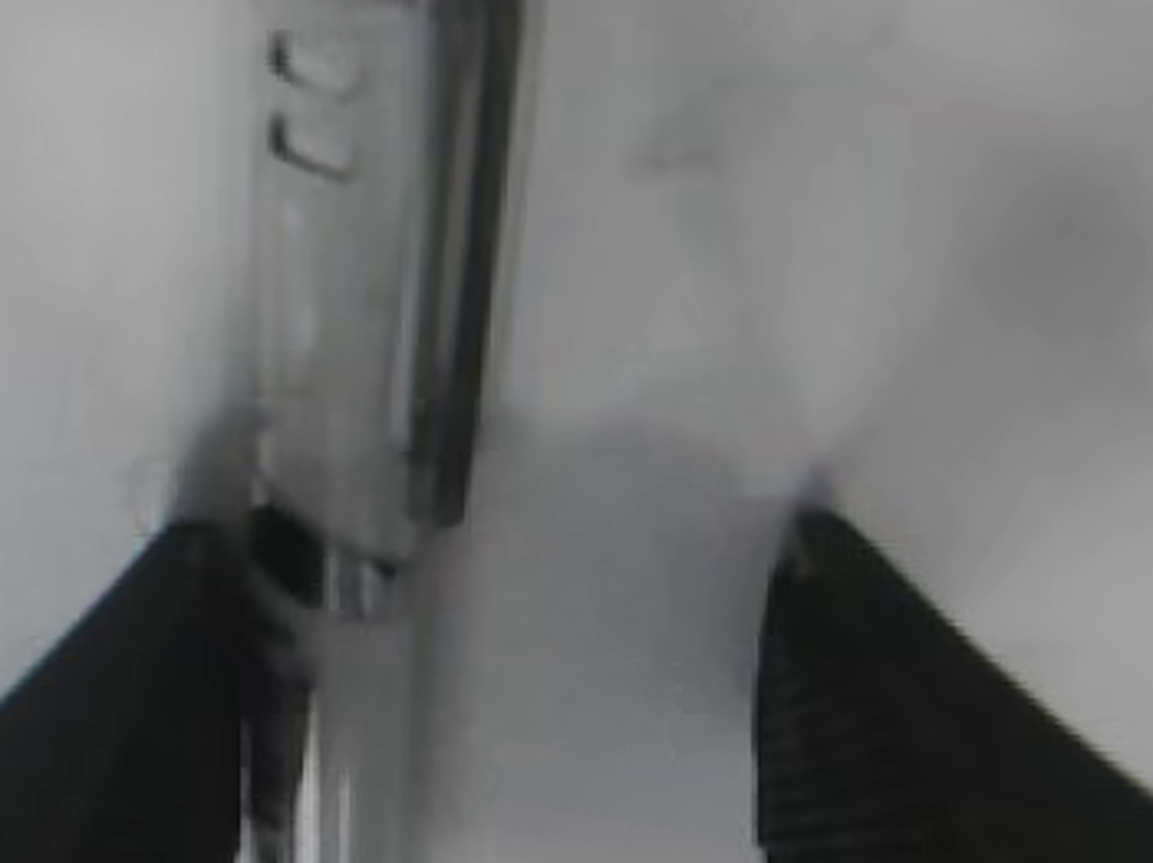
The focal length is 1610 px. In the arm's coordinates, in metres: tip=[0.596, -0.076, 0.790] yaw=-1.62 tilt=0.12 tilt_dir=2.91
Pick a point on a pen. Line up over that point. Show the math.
Pen: at (360, 462)
Going straight down, the gripper lands at: (490, 570)
Offset right in the image ≈ -0.009 m
Offset up in the image ≈ 0.018 m
Image right, in the arm's axes = (cos(yaw), sin(yaw)) = (cos(-1.62), sin(-1.62)) = (-0.049, -0.999)
Image up, in the arm's axes = (-sin(yaw), cos(yaw)) = (0.999, -0.049)
Move = offset right × image right + offset up × image up = -0.009 × (-0.049, -0.999) + 0.018 × (0.999, -0.049) = (0.018, 0.008) m
Goal = tip + move = (0.596, -0.076) + (0.018, 0.008) = (0.614, -0.068) m
Distance to move = √(0.018² + 0.008²) = 0.01970 m
Lined up before moving (within 0.02 m)? 0.01970 < 0.02, so yes
